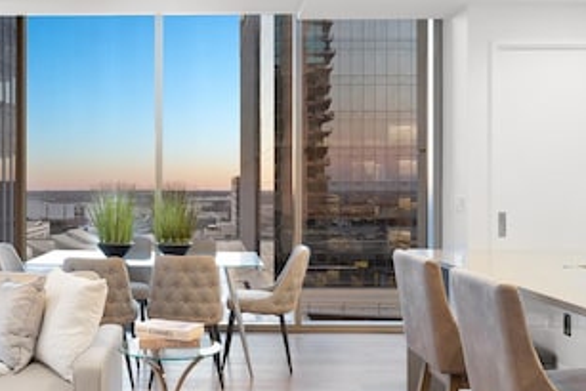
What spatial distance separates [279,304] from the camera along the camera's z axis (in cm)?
493

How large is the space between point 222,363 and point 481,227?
81.3 inches

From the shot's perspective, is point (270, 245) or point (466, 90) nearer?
point (466, 90)

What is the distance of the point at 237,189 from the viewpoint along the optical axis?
20.9 ft

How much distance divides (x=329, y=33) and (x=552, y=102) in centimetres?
185

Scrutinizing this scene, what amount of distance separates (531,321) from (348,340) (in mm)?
2884

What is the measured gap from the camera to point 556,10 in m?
5.37

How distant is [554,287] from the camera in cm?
274

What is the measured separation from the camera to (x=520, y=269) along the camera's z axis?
329 centimetres

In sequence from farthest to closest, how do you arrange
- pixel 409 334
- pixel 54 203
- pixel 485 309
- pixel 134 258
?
pixel 54 203
pixel 134 258
pixel 409 334
pixel 485 309

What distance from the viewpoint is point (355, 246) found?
6.41 metres

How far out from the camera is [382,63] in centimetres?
633

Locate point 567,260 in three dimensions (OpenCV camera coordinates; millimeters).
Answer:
(1303, 308, 3747)

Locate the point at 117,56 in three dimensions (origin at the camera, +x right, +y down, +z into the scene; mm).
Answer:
(-1537, -1221, 6257)

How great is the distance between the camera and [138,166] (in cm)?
620

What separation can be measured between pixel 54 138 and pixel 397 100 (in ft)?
9.79

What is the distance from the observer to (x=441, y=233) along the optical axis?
6.07m

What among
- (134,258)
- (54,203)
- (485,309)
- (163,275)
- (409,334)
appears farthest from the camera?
(54,203)

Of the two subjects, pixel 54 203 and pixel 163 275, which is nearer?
pixel 163 275

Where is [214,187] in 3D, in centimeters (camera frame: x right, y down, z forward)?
(-69, -7, 634)

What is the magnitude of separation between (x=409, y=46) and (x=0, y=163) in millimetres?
3658

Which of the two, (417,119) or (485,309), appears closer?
(485,309)

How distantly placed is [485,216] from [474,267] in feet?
7.03
